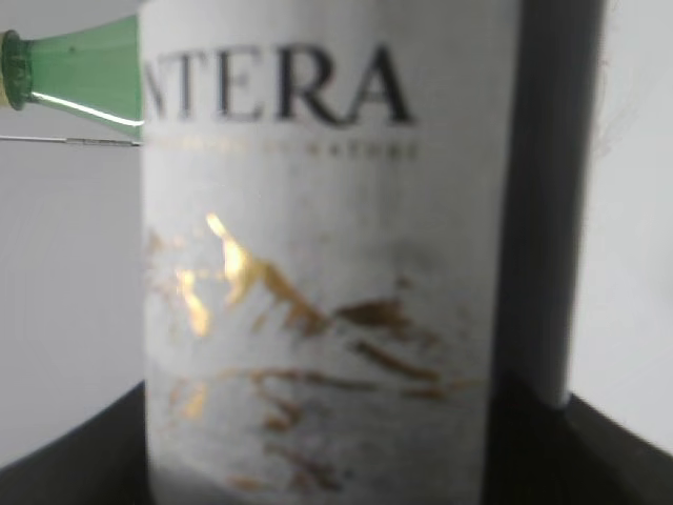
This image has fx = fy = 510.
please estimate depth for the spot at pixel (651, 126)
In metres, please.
I'd say 0.194 metres.
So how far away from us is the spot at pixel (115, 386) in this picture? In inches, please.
19.3 inches.
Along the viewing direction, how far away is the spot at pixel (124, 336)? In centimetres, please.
48.7 centimetres from the camera.
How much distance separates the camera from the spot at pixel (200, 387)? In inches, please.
I'd estimate 2.6 inches.
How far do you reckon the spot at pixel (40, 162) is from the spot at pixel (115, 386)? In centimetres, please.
I get 21.5 centimetres.
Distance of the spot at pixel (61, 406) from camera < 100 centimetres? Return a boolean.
True
